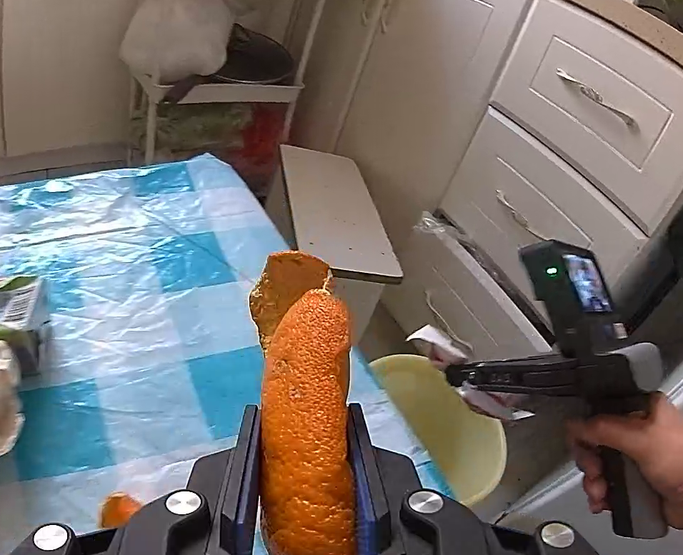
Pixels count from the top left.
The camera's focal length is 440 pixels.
**Question:** At what distance from the camera does the surface at x=116, y=388 appear (cm)?
**Answer:** 22.1

**Question:** What's the z-distance of the surface at x=8, y=27 from the camera (cm)?
**Answer:** 64.2

**Question:** How far from the camera would you say the surface at x=138, y=86 is (cm)?
**Answer:** 88.4

**Question:** Please report the distance between the lens and the surface at x=354, y=363. Report lengths in cm.
**Answer:** 29.0

